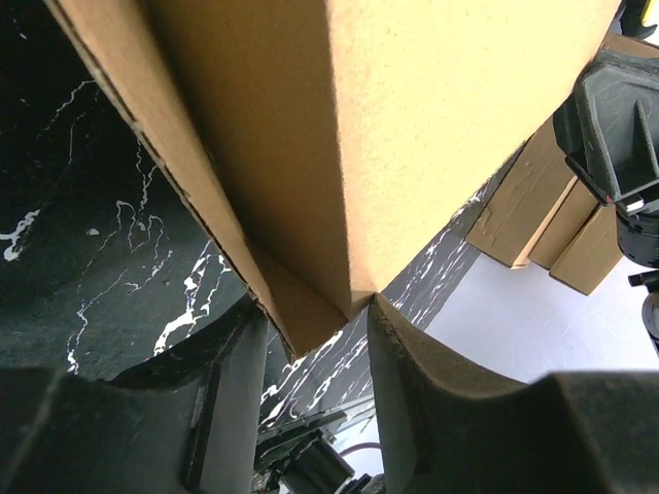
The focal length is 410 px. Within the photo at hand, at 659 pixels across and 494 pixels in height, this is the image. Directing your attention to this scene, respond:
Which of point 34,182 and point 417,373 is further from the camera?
point 34,182

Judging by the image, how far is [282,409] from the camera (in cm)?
34.1

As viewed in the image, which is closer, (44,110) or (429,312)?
(44,110)

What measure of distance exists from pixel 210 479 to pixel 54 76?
0.093 meters

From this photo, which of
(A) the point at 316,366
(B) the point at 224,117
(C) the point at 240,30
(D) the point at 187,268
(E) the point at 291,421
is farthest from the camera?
(E) the point at 291,421

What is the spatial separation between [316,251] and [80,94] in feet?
0.230

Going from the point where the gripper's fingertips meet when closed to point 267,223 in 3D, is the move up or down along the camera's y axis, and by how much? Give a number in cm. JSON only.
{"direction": "up", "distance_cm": 2.6}

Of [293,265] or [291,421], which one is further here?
[291,421]

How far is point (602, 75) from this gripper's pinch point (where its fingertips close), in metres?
0.177

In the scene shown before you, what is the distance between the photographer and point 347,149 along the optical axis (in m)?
0.077

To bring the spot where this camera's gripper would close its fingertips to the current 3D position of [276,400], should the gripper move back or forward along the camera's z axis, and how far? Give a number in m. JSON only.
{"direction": "forward", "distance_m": 0.169}

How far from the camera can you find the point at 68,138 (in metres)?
0.101

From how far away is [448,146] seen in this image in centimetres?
11.6

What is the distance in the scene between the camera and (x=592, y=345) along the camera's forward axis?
0.581m

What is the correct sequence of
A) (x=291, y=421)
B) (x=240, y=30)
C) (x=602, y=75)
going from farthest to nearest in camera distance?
(x=291, y=421) → (x=602, y=75) → (x=240, y=30)

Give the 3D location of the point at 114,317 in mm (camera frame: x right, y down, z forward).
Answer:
(-75, 25, 145)

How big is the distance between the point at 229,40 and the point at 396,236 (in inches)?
2.92

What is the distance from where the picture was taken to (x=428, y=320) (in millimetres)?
609

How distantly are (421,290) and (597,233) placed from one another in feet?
0.700

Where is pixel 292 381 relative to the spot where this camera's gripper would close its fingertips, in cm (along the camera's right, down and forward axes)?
(-2.1, 8.6, 17.3)

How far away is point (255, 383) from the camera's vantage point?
111mm

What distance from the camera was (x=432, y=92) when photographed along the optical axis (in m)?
0.090

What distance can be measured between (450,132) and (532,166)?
397 mm

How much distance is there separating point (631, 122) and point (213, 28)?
230 mm

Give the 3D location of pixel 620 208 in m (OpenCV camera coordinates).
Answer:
(0.180, -0.025, 0.241)

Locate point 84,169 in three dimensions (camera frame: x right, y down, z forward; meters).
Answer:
(-0.064, -0.022, 0.108)

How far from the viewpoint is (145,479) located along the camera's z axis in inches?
2.02
